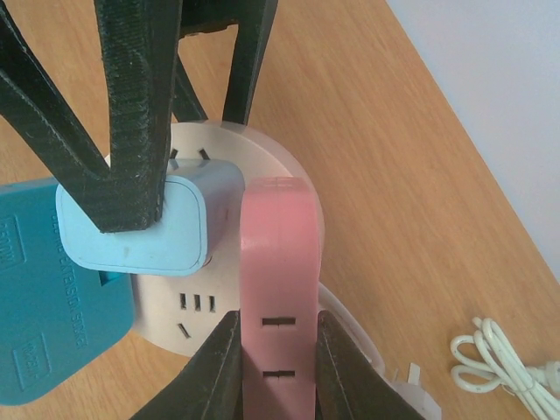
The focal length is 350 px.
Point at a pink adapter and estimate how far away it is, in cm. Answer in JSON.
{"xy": [281, 242], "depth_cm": 7.0}
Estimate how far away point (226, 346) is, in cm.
7.0
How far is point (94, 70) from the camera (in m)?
0.30
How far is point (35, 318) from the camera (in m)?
0.10
